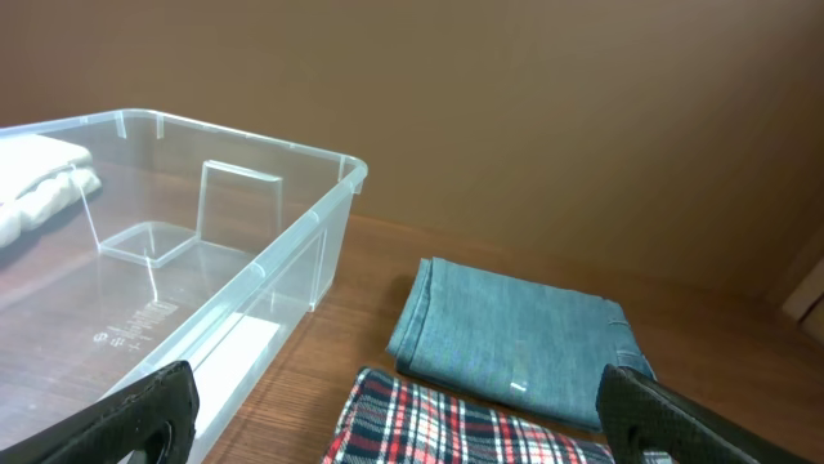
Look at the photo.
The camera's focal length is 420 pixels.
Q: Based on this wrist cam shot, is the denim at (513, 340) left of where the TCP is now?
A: no
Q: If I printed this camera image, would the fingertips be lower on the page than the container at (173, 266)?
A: yes
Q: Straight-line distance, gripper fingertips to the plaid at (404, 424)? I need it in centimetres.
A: 19.3 centimetres
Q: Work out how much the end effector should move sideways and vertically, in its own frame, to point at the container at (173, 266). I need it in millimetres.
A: 246 millimetres left / 141 millimetres down
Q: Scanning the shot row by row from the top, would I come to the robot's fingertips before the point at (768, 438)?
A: yes
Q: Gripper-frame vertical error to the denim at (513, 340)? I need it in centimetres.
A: 17.3 centimetres down
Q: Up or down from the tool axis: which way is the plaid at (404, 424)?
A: down
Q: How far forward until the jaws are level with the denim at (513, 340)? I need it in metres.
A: 0.227 metres
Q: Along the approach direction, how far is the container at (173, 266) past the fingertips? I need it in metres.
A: 0.303 metres
